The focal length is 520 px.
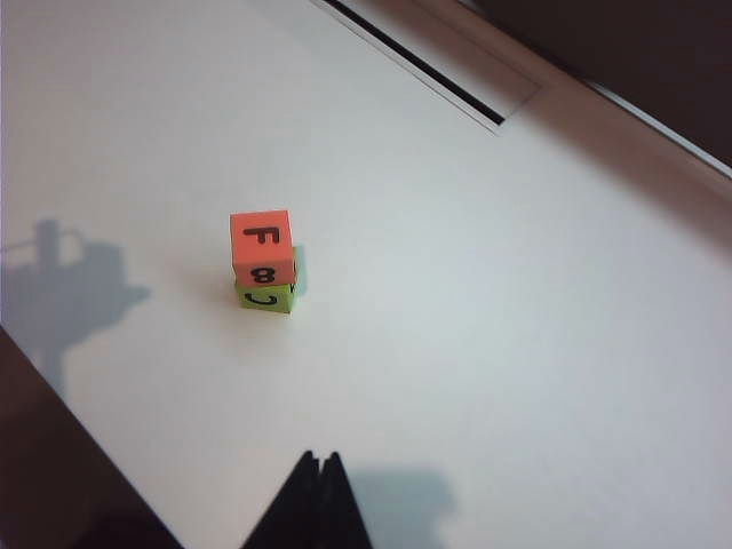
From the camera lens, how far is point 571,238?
58.4 cm

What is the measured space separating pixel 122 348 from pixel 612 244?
52.5 cm

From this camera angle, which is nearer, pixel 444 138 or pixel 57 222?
pixel 57 222

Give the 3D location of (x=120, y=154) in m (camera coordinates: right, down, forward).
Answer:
(-0.288, -0.135, 0.599)

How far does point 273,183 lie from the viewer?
0.59 meters

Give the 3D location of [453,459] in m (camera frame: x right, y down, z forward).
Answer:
(0.074, 0.170, 0.475)

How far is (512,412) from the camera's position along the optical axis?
49.6 centimetres

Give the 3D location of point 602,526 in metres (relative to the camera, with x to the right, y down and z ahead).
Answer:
(0.201, 0.222, 0.457)

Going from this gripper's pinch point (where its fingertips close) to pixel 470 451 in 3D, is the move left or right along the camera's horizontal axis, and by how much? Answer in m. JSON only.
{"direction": "right", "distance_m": 0.099}

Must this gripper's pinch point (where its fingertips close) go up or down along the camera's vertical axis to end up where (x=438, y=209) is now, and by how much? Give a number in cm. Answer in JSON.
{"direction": "up", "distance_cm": 10.9}

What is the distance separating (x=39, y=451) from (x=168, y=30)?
1.735 feet

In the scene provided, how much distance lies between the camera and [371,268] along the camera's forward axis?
554mm

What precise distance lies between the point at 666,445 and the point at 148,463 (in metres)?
0.47

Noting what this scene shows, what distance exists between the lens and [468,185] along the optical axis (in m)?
0.61

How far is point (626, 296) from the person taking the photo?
557 mm

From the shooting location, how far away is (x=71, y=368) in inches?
19.33

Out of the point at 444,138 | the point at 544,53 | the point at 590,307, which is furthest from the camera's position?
the point at 544,53

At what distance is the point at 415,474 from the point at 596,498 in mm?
163

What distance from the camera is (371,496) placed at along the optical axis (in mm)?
457

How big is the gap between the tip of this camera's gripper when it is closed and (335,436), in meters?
0.40

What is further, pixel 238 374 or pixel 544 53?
pixel 544 53

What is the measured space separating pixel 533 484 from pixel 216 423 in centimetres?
29.2

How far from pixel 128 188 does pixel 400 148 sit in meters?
0.31

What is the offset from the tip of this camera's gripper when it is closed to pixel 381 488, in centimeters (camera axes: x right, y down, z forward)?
(1.7, 15.3, 36.5)

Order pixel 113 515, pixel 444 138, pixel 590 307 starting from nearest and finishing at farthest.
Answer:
pixel 113 515, pixel 590 307, pixel 444 138

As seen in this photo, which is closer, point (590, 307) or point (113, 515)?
point (113, 515)

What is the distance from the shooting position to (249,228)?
0.45 m
